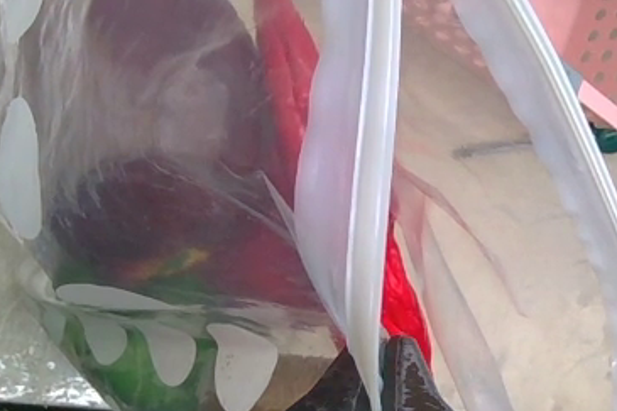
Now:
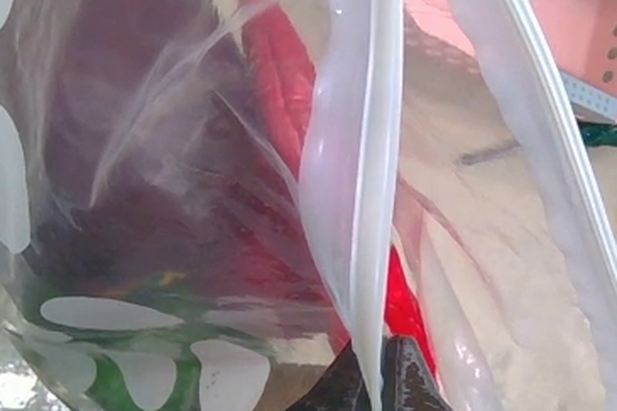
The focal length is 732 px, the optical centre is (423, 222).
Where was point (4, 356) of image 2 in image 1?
[11, 344]
